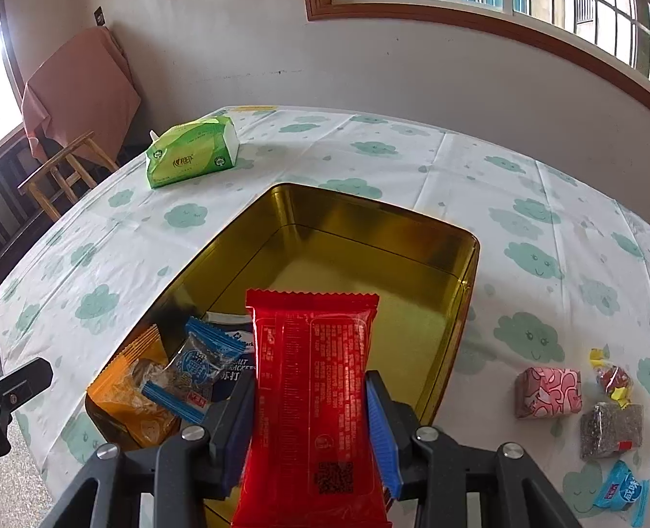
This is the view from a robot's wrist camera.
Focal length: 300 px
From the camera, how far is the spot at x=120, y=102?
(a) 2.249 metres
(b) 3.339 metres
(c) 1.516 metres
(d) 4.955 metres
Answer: (c)
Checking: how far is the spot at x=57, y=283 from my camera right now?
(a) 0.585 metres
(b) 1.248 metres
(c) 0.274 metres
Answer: (c)
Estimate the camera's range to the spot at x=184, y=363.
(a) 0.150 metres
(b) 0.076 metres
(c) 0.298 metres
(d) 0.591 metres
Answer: (a)
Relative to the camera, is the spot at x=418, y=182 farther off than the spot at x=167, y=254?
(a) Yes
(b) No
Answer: (a)
